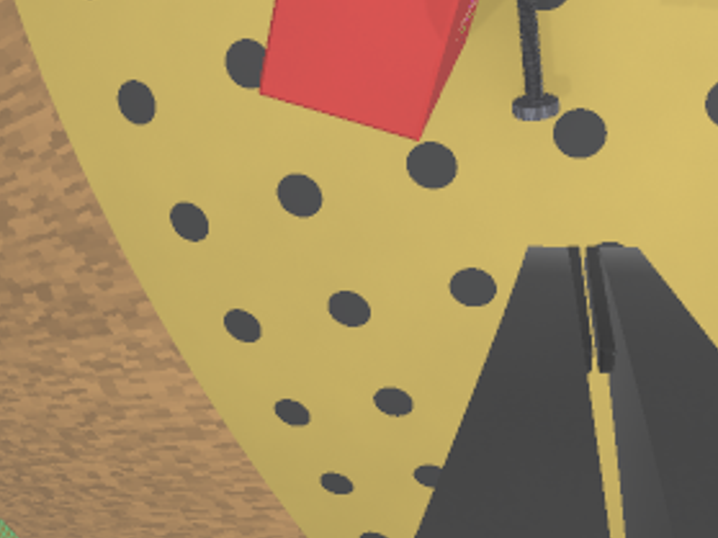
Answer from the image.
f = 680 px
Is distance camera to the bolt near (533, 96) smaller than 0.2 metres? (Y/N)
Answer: Y
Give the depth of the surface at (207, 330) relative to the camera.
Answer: approx. 0.243 metres
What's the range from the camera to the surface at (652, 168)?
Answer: approx. 0.169 metres
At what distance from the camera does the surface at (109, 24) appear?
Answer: approx. 0.187 metres
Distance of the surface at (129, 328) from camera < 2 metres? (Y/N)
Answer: Y
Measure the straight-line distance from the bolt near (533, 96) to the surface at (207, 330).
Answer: approx. 0.144 metres
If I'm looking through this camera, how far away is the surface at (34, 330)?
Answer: approx. 1.314 metres
